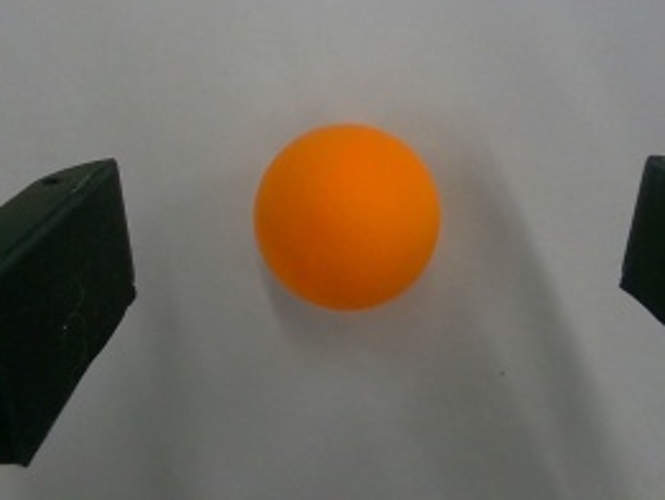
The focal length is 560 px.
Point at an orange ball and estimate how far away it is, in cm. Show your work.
Position in the image: (347, 218)
Opposite edges: (253, 216), (442, 216)
Size in pixels = 442 - 253 = 189 px
Physical size ~ 3.9 cm
Depth = focal length * physical size / size in pixels = 560 * 3.9 / 189 = 11.6 cm
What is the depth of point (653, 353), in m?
0.132
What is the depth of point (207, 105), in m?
0.147
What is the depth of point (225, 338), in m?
0.139
